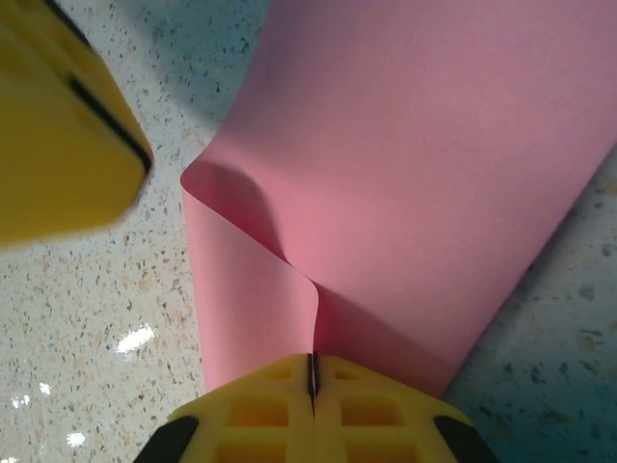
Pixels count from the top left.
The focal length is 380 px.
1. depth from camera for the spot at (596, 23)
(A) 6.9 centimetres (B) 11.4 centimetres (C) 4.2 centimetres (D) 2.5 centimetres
(A) 6.9 centimetres
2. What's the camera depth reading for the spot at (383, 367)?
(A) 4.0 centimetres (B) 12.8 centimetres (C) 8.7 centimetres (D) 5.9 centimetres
(C) 8.7 centimetres
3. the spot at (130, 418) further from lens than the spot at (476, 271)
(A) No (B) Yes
(B) Yes
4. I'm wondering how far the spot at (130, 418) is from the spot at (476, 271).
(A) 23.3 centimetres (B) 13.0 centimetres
(B) 13.0 centimetres
